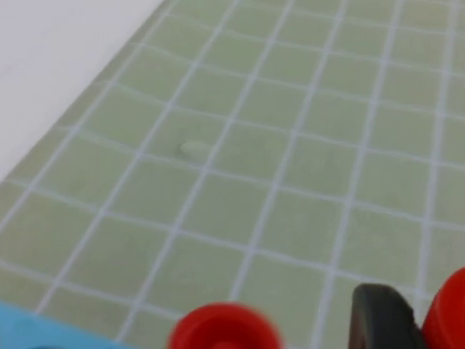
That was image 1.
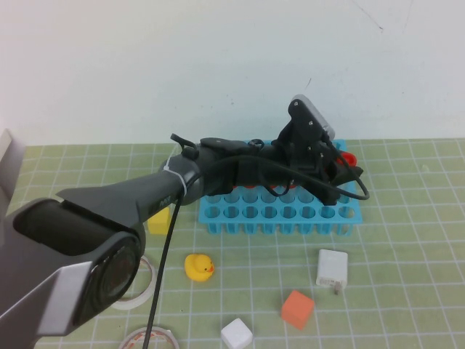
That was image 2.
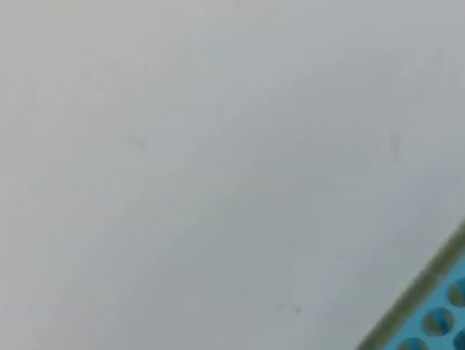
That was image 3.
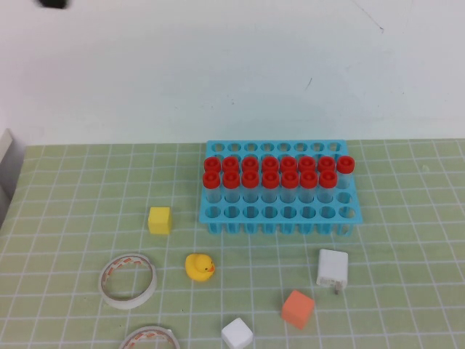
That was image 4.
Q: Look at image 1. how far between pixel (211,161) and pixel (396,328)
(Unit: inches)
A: 10.3 in
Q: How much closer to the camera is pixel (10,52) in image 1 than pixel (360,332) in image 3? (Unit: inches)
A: 16.2 in
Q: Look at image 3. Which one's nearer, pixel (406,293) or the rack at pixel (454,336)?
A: the rack at pixel (454,336)
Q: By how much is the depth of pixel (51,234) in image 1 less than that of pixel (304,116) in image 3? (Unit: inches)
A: 9.9 in
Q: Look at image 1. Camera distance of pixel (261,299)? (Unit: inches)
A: 11.2 in
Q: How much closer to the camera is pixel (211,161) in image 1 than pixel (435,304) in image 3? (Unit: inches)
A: 12.8 in
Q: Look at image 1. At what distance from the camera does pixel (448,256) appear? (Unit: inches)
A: 12.1 in
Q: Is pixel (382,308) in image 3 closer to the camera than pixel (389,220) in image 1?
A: no
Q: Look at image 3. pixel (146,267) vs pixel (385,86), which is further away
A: pixel (385,86)
